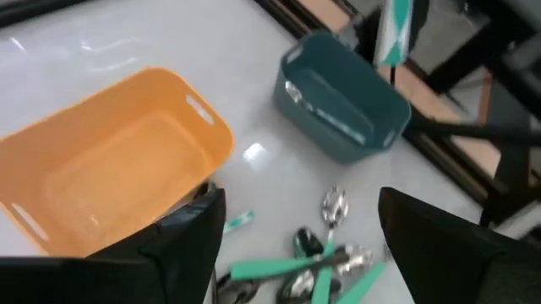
Input: If you read the photo like a line of Hebrew text, does the orange bin at pixel <102, 165> come before or after the middle?
Output: after
Input: Poking the teal handle at pixel <357, 291> so it moves away from the image's vertical centre line: left or right side?
Output: left
Input: With x growing to the right, is centre_x minus the teal handle at pixel <357, 291>'s x greater than zero?
Output: no
